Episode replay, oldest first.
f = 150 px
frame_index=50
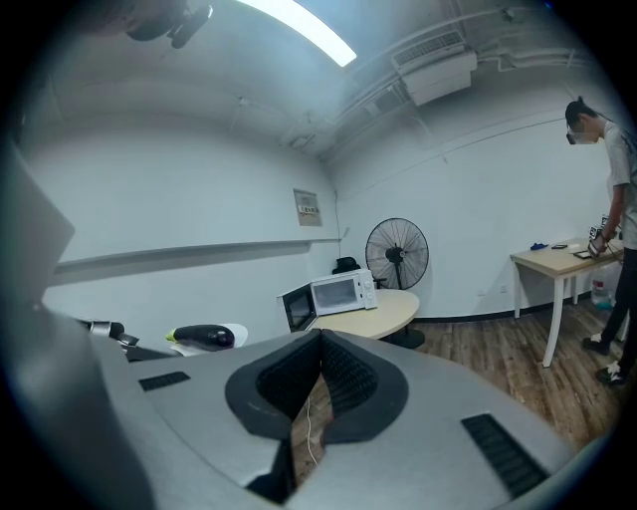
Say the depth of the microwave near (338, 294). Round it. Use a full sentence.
The distance between the lens and the microwave near (338, 294) is 1.0 meters.
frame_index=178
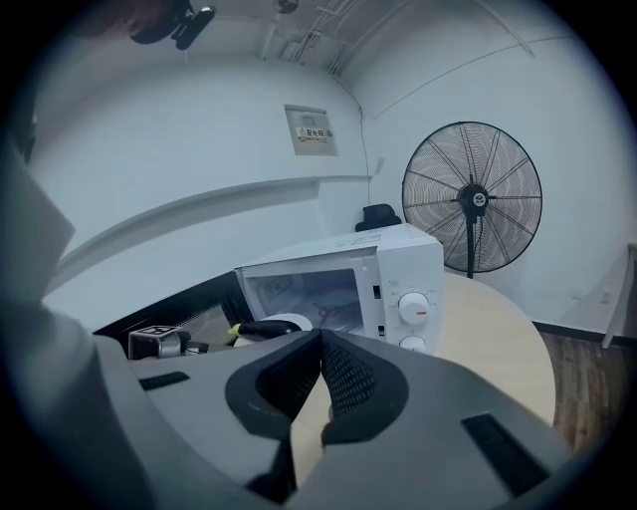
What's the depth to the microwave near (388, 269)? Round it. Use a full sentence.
From the lens, the microwave near (388, 269) is about 0.2 meters away.
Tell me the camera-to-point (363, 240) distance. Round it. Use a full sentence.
The depth of point (363, 240) is 0.3 meters.
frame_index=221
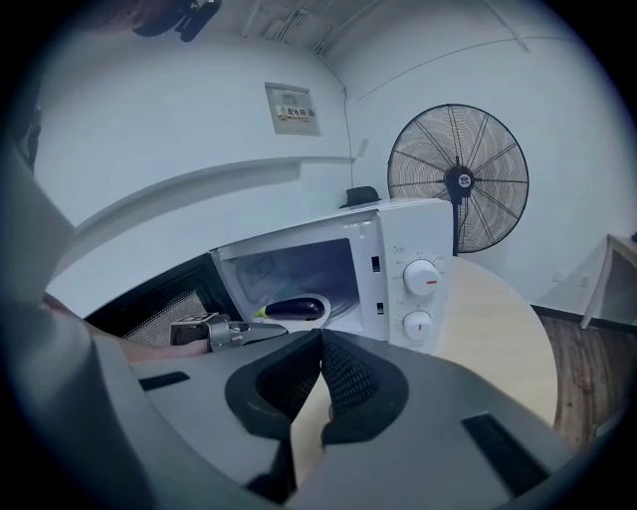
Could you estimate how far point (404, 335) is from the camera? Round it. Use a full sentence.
The depth of point (404, 335) is 0.2 meters.
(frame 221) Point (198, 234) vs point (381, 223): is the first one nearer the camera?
Nope.
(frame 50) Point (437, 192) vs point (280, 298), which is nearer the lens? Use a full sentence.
Comparing point (437, 192) with point (280, 298), the nearer to the camera is point (280, 298).
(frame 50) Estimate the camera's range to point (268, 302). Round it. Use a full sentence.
Relative to the camera, point (268, 302) sits at a depth of 1.6 meters.
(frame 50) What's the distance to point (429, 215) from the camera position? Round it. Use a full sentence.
Measured from the camera, point (429, 215) is 1.7 meters away.
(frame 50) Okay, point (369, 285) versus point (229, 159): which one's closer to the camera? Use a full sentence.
Depth-wise, of point (369, 285) and point (229, 159), the nearer is point (369, 285).
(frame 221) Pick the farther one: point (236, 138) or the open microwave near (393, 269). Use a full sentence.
Between the open microwave near (393, 269) and point (236, 138), the one that lies farther from the camera is point (236, 138).
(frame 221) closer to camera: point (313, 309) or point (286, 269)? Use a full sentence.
Comparing point (313, 309) and point (286, 269), the smaller distance from the camera belongs to point (313, 309).
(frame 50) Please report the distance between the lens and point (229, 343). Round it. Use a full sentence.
Point (229, 343) is at a depth of 0.2 meters.
